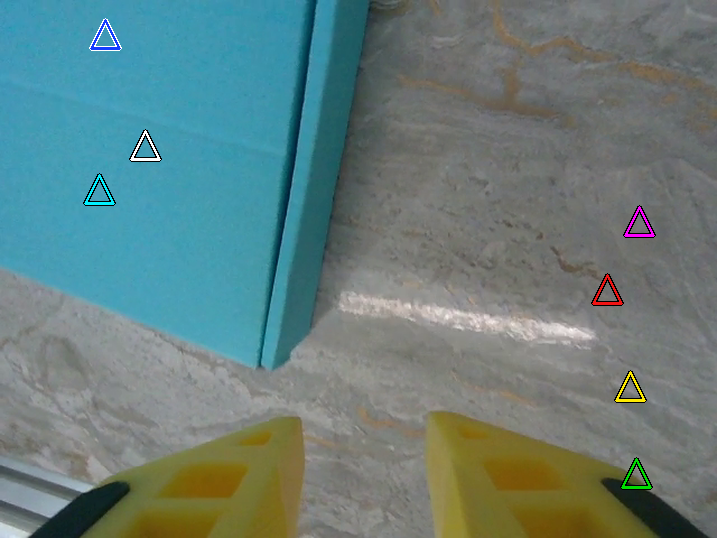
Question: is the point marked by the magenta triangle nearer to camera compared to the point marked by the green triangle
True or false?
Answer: true

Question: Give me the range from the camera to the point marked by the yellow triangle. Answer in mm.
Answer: 129 millimetres

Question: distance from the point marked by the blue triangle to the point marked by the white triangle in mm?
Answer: 30 millimetres

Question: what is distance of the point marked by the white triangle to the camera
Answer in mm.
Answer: 122 millimetres

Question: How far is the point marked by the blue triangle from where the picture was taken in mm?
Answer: 116 millimetres

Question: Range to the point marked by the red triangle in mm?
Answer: 122 millimetres

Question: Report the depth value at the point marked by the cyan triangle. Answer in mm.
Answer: 133 millimetres

